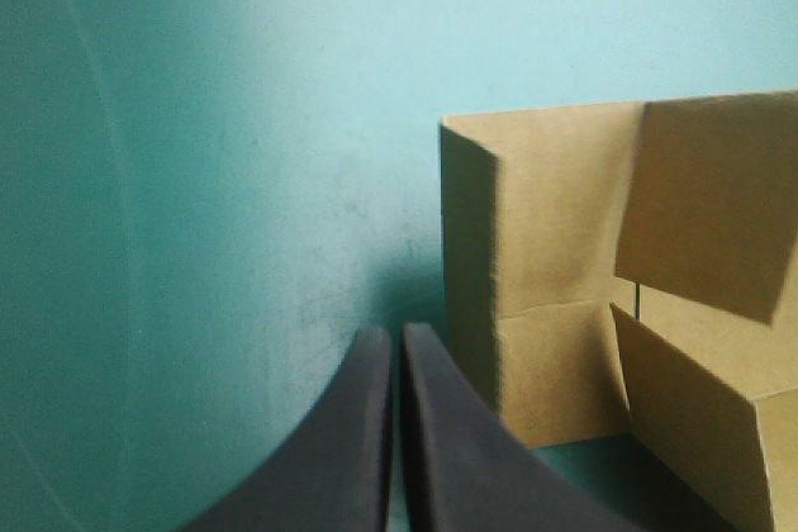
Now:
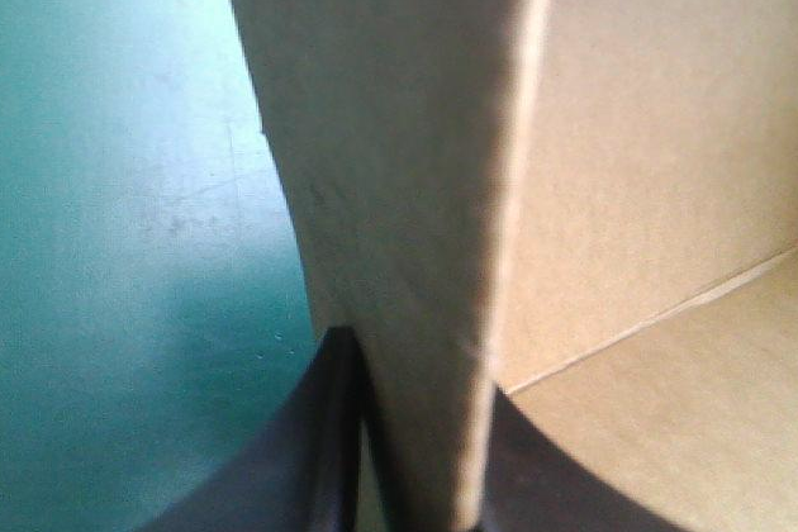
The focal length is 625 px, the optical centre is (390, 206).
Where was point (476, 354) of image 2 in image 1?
moved
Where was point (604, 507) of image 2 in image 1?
on the gripper
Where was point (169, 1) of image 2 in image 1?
[354, 138]
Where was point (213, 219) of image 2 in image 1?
hidden
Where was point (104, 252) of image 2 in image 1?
[309, 374]
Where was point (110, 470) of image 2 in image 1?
out of view
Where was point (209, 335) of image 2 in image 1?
hidden
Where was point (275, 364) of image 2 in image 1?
hidden
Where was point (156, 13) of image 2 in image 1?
[344, 149]
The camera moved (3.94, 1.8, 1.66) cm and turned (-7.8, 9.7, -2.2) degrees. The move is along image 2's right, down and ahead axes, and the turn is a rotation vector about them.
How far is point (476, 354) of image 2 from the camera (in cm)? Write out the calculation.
Match in image 1: it moved, so can't triangulate
Depth by eye: about 6.7 cm
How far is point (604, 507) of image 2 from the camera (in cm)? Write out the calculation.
Match in image 1: it moves with the camera, so can't triangulate
Depth by eye: about 6.3 cm
